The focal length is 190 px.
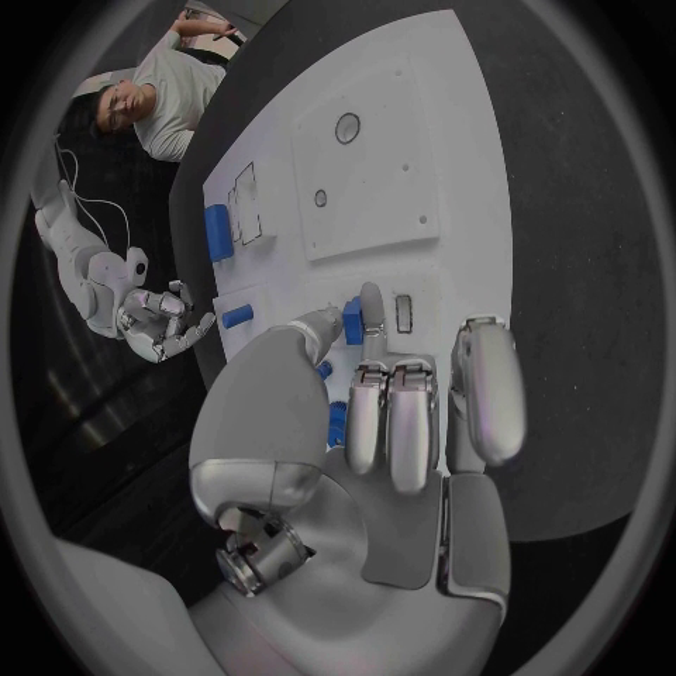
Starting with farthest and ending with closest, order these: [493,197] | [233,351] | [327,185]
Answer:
1. [233,351]
2. [327,185]
3. [493,197]

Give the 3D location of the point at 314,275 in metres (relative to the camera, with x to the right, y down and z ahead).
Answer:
(-0.024, -0.048, 0.173)

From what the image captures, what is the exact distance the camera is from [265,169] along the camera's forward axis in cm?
16.1

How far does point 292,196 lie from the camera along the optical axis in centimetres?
16.2

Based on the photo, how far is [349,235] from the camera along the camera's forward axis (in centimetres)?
13.7

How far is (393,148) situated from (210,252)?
0.24 metres

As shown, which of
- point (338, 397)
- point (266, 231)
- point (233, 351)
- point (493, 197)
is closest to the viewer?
point (493, 197)

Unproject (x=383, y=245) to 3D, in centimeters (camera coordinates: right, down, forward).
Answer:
(3.2, -5.6, 13.3)

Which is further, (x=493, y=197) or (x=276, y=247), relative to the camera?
(x=276, y=247)

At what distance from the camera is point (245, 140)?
0.17m

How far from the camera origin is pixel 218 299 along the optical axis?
0.878 feet

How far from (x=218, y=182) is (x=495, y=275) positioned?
34.9cm

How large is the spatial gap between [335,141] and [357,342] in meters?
0.13

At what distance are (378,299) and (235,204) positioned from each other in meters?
0.20

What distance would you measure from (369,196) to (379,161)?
22mm

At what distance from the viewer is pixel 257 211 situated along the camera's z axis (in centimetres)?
16.6

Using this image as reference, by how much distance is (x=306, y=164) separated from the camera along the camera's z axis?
0.448 feet

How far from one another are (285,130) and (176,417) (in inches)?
47.05

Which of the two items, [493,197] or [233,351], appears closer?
[493,197]

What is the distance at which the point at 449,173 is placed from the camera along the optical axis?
0.312ft

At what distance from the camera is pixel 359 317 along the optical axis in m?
0.14

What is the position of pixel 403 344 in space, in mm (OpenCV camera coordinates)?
(47, 3, 139)

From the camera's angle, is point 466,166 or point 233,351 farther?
point 233,351
